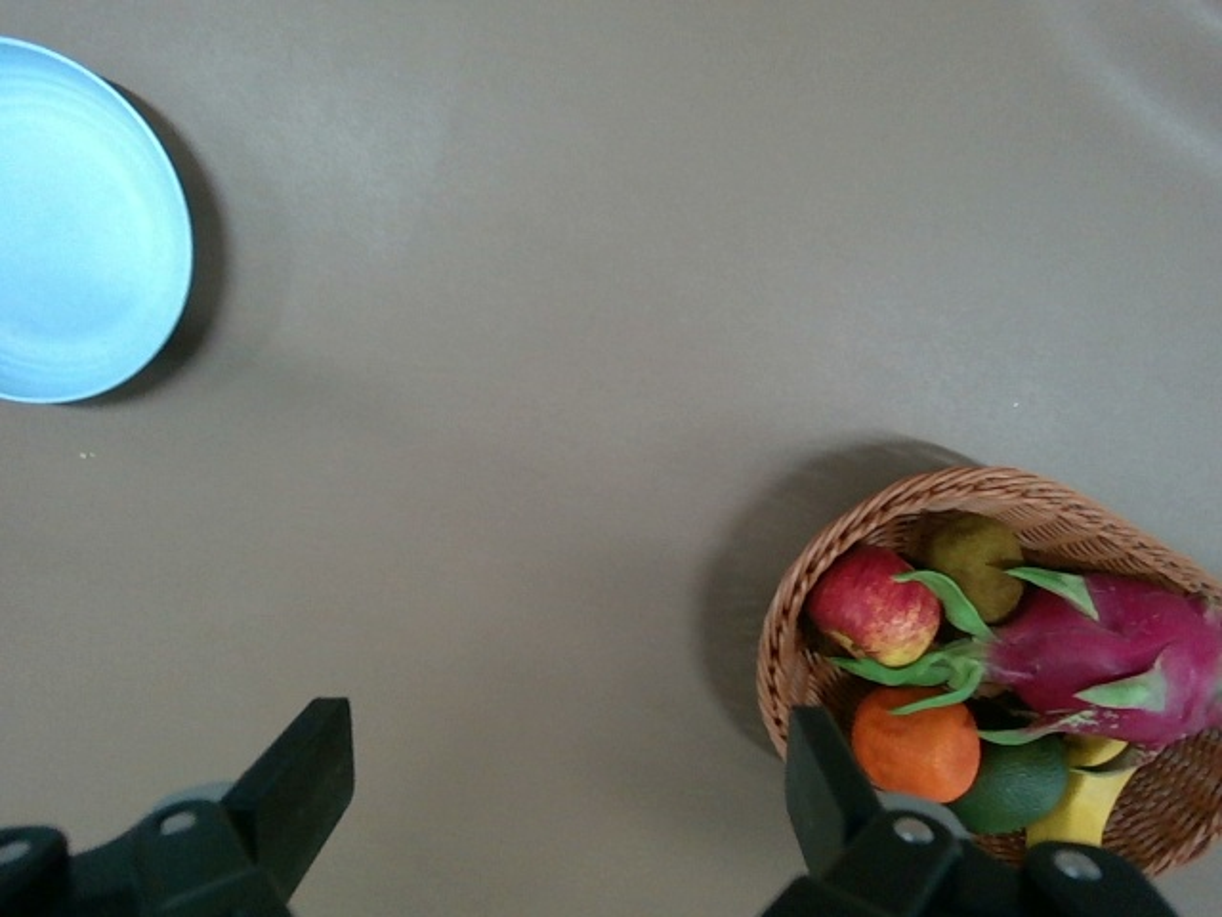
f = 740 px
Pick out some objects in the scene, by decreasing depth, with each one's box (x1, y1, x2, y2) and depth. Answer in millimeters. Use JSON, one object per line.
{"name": "brown wicker basket", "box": [758, 466, 1222, 875], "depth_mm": 482}
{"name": "yellow banana", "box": [1025, 736, 1136, 846], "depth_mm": 463}
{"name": "green avocado", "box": [947, 736, 1069, 835], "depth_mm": 452}
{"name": "light blue plate", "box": [0, 36, 193, 403], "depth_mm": 438}
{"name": "green avocado", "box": [913, 512, 1023, 625], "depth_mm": 438}
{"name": "orange fruit", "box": [850, 686, 981, 802], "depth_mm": 433}
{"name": "red apple", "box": [806, 544, 941, 667], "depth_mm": 419}
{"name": "pink dragon fruit", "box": [836, 567, 1222, 749], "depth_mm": 399}

